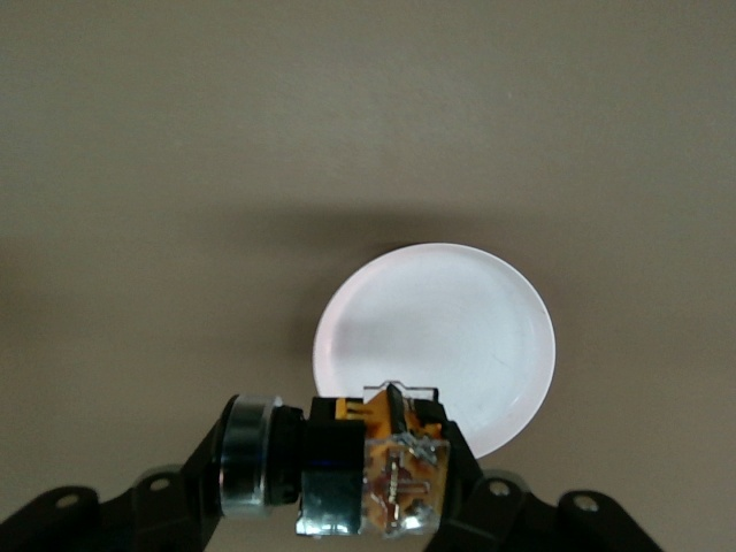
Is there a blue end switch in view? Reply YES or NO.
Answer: NO.
What is the depth value of the surface at [166, 223]? No need to be exact. Answer in a sentence.
Answer: From the viewpoint of this photo, the surface at [166, 223] is 339 millimeters away.
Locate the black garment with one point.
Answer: I can't see the black garment here.
Check which of the orange switch and the surface at [682, 63] is farther from the camera. Answer in a sentence.
Answer: Measured from the camera, the farther of the orange switch and the surface at [682, 63] is the surface at [682, 63].
